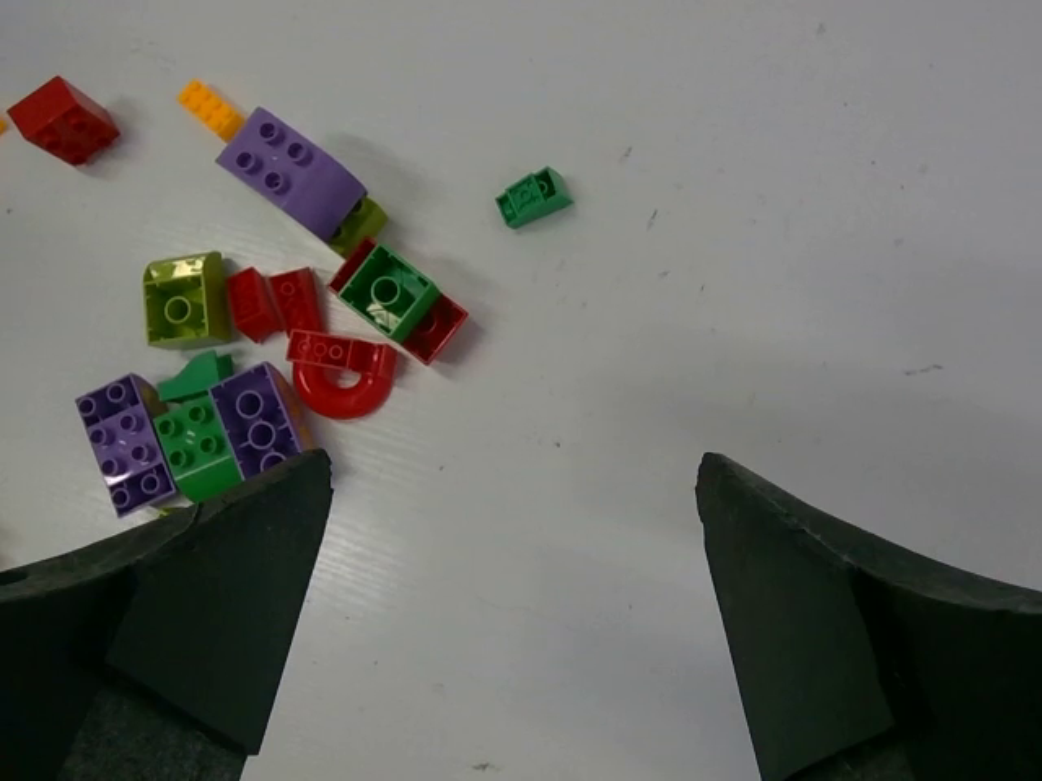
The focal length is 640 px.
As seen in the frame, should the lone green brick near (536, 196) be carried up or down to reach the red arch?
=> Down
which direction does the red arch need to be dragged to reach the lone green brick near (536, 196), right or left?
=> Right
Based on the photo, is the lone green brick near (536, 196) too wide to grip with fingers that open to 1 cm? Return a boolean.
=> True
